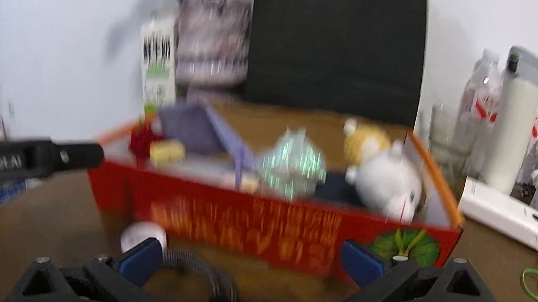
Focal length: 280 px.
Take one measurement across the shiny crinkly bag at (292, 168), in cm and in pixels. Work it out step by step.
True size: about 5.9 cm
Opposite edges: (273, 146), (314, 194)
Apparent size = sqrt((314 - 273)^2 + (194 - 146)^2) = 63 px
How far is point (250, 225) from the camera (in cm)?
19.4
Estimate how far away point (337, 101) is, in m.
0.369
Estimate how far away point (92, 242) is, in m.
0.222
